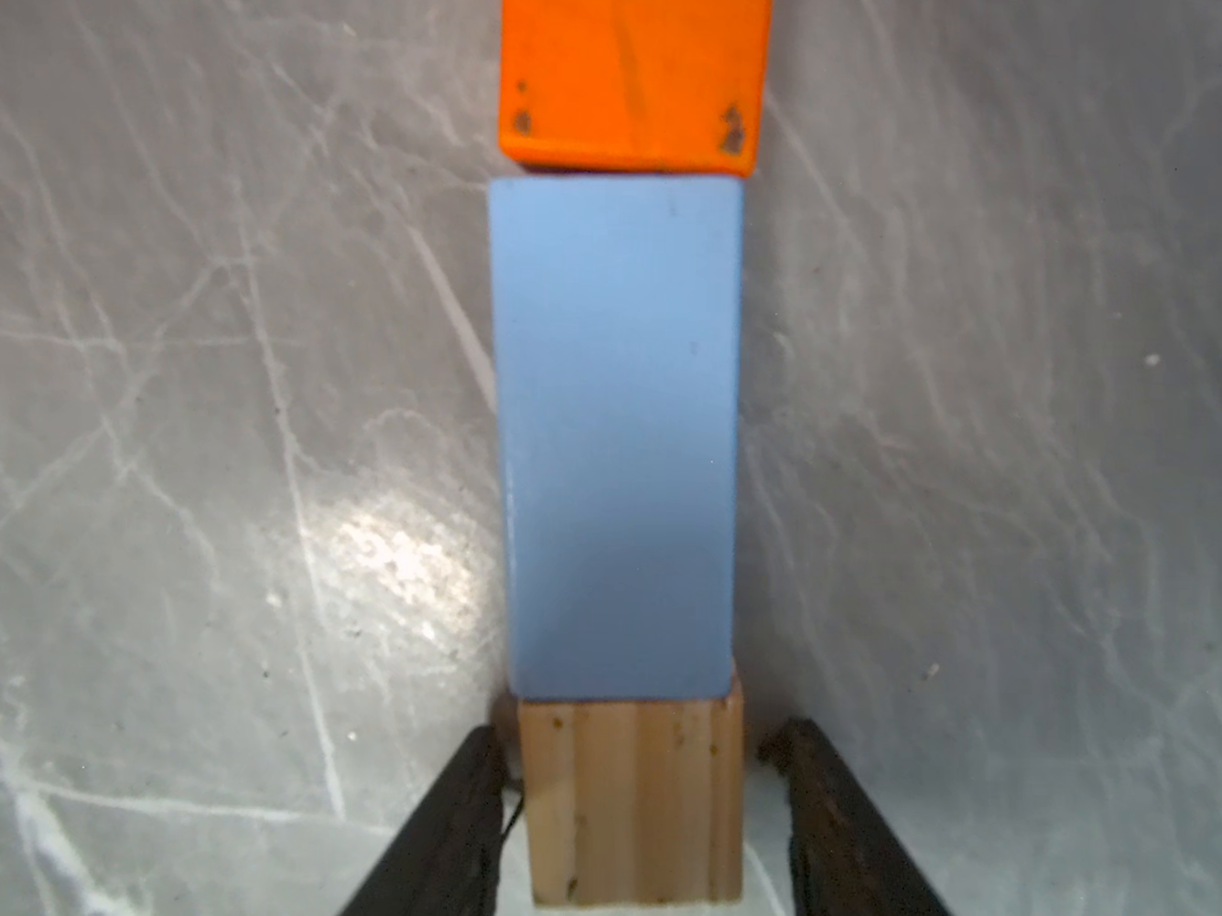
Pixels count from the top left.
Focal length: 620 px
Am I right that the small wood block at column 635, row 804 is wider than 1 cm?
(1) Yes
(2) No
(1)
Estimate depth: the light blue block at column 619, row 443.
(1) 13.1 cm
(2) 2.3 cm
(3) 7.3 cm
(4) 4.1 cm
(3)
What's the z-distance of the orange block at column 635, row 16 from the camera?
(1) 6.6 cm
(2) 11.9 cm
(1)
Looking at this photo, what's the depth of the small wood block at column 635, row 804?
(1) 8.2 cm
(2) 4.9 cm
(1)
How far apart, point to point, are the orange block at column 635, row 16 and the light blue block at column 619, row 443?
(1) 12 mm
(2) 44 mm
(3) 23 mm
(2)
